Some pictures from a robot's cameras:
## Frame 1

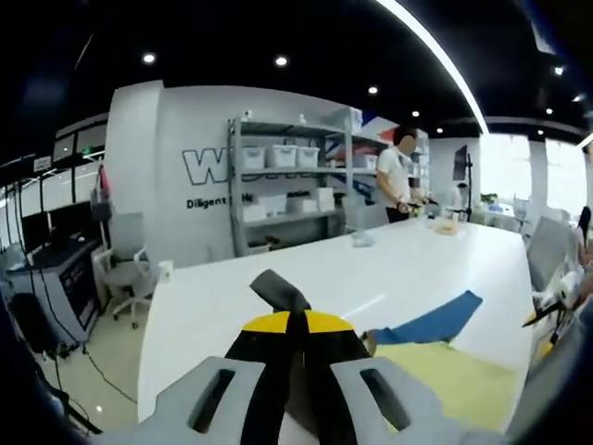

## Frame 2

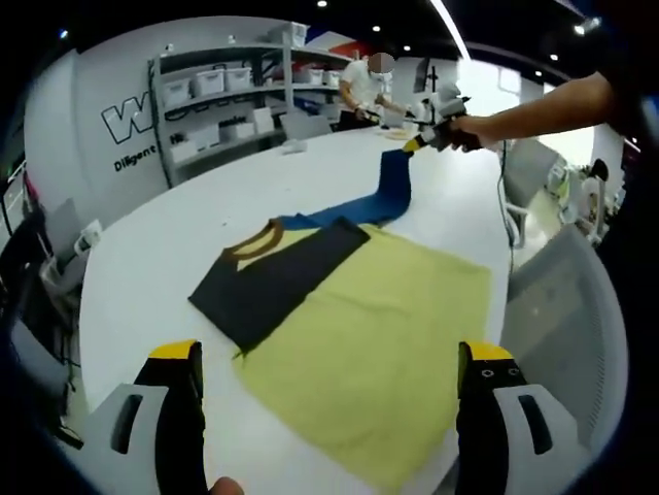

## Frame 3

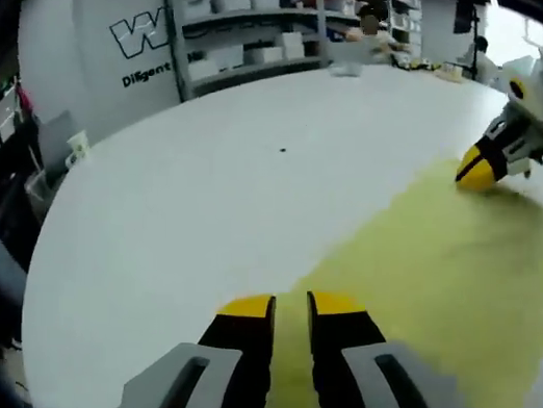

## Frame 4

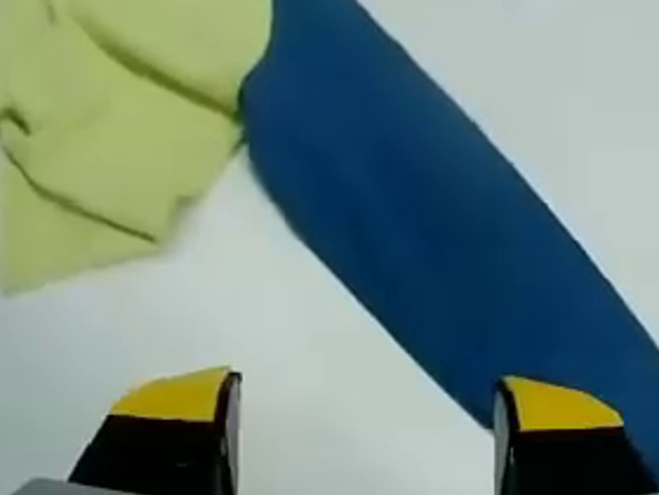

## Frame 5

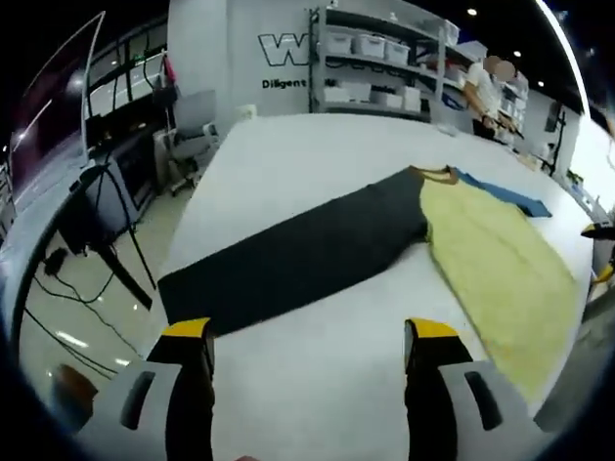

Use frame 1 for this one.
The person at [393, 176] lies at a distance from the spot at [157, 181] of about 2.59 meters.
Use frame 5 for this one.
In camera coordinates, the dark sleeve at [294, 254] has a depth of 0.21 meters.
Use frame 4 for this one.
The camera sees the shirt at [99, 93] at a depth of 0.28 meters.
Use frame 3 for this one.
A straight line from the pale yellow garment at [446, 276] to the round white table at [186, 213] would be 0.26 meters long.
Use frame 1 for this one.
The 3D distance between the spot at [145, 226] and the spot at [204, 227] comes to 0.80 meters.
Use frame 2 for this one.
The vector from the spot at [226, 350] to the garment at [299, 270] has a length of 0.17 meters.
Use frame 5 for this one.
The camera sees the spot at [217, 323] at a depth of 0.15 meters.
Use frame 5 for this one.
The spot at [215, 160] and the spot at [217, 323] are 0.40 meters apart.
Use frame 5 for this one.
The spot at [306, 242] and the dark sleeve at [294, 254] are 0.02 meters apart.
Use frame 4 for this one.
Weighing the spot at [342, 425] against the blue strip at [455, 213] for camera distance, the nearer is the spot at [342, 425].
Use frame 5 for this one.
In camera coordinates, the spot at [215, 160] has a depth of 0.43 meters.
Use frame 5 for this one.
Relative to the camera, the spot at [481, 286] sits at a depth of 0.17 meters.
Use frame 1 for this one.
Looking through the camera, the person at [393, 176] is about 1.57 meters away.
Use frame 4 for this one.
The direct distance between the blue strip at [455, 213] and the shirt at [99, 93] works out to 0.23 meters.
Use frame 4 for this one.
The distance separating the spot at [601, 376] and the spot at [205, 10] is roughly 0.34 meters.
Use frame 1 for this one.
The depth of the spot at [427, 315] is 0.43 meters.
